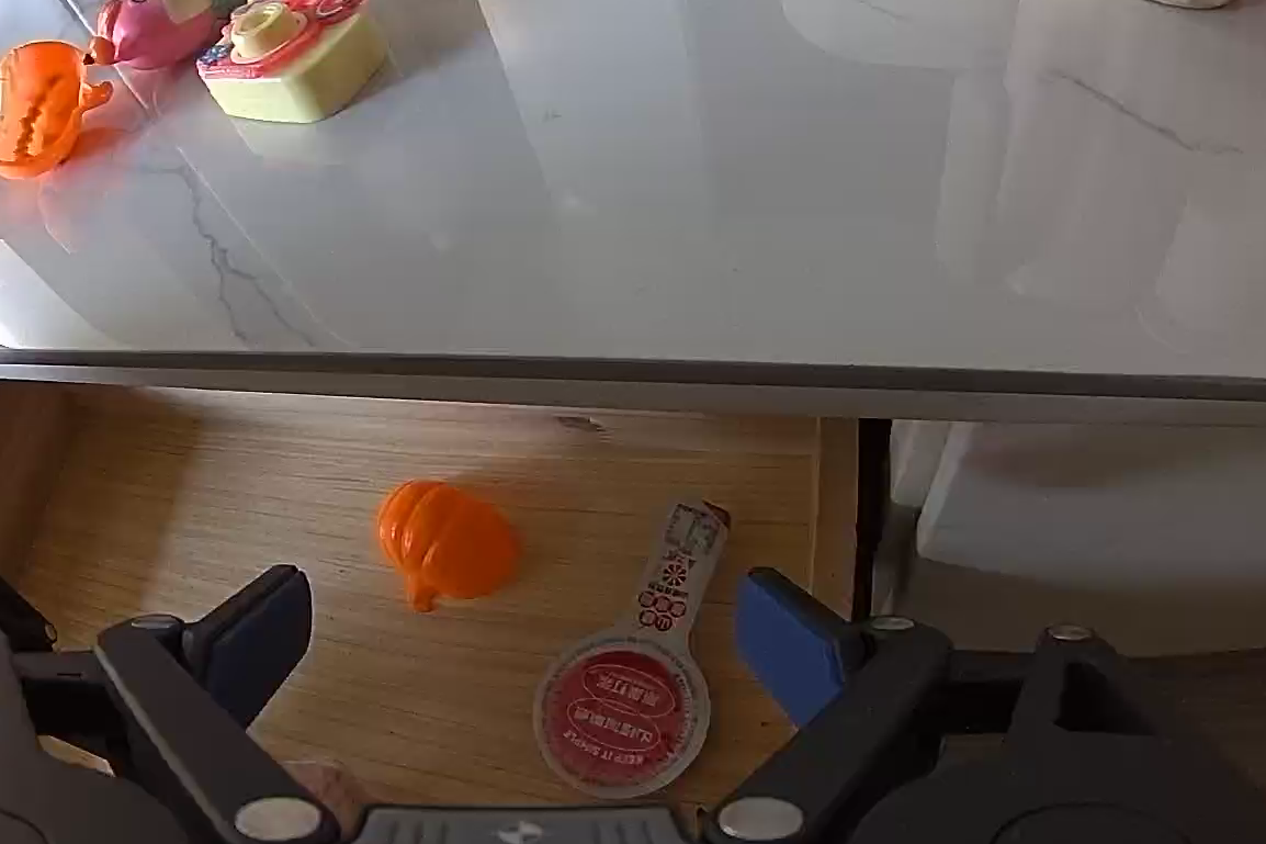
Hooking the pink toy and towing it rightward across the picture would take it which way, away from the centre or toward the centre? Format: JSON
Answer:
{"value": "toward the centre"}
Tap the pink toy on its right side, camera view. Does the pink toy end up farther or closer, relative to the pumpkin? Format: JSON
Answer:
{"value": "farther"}
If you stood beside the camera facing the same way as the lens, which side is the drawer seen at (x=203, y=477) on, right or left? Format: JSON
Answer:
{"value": "left"}
